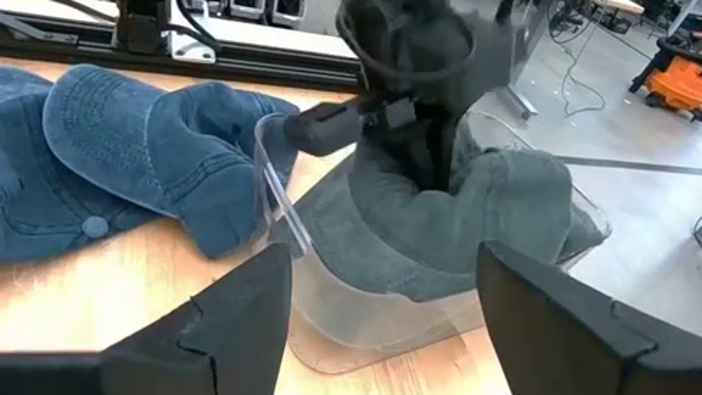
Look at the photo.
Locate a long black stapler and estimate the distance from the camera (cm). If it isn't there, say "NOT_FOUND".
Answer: NOT_FOUND
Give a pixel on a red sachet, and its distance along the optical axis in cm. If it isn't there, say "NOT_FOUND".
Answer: NOT_FOUND
Give the pixel coordinates of any blue hats. If it isn't there, say "NOT_FOUND".
Answer: (x=91, y=148)
distance camera point (x=419, y=253)
[cm]
Answer: 31.0
